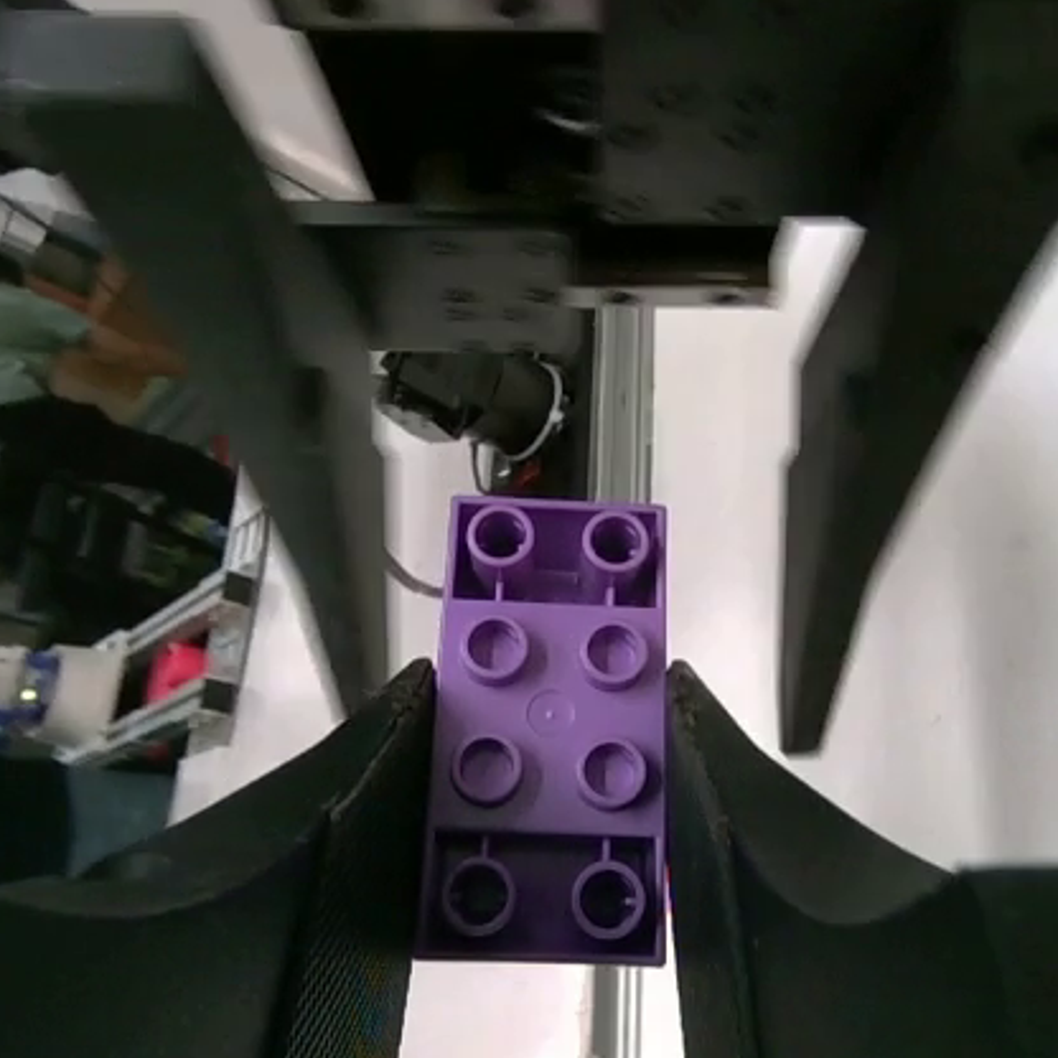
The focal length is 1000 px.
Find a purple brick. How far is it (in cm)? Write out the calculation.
Pixel: (548, 759)
Endpoints: (542, 961), (555, 501)
Span in the image = √((555 - 542)² + (961 - 501)²) = 460 px
Real span ≈ 6.3 cm
Distance = focal length · real span / span in the image = 1000 · 6.3 / 460 = 13.7 cm
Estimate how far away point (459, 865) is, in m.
0.124
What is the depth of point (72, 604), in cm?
219.2
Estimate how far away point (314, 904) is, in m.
0.075
